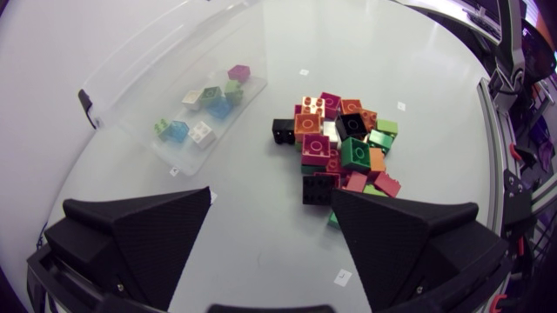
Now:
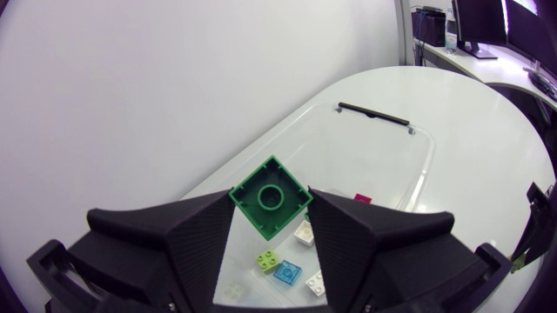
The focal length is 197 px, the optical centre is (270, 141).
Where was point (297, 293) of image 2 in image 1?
[185, 151]
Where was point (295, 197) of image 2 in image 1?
moved
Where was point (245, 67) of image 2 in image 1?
out of view
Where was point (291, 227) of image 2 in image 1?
[184, 100]
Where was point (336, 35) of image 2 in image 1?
out of view
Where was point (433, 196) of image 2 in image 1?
[318, 64]
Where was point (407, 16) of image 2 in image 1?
out of view
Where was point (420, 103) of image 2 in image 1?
[320, 10]
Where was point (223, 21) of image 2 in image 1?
out of view
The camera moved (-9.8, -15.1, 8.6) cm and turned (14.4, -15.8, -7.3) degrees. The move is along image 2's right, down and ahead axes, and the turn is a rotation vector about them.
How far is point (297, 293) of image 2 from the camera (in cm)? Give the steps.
In image 1: (185, 151)
Lens distortion: too large to triangulate
Depth by eye ≈ 23.5 cm
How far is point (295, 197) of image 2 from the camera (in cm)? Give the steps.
In image 1: it moved, so can't triangulate
Depth by eye ≈ 9.6 cm
